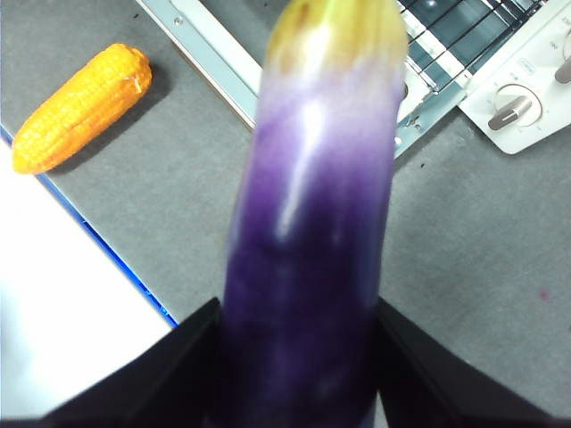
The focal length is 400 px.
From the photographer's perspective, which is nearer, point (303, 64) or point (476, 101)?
point (303, 64)

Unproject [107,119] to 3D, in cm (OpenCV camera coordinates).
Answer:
(-15.3, -7.7, 33.5)

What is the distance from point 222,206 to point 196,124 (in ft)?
0.262

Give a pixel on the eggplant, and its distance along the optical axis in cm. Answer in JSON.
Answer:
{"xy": [312, 195], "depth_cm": 8.8}

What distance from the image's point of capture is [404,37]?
10.1 centimetres

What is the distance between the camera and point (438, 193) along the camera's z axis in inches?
14.74

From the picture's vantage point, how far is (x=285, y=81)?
9.2 centimetres

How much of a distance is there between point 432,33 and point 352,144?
0.320 meters

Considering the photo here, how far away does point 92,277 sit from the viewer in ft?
1.084

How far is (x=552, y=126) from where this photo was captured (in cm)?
30.0

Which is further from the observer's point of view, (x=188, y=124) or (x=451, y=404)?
(x=188, y=124)

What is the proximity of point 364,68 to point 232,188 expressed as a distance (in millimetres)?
275

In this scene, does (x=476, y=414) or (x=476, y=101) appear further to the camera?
(x=476, y=101)

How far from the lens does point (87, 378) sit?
0.315m

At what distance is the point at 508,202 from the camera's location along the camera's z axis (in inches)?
14.93

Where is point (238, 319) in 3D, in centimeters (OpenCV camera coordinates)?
(-1.2, 2.4, 9.2)

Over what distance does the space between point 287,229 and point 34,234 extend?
0.324m

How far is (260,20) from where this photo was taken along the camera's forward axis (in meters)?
0.391

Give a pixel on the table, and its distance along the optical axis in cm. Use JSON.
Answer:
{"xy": [464, 267], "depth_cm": 36.3}
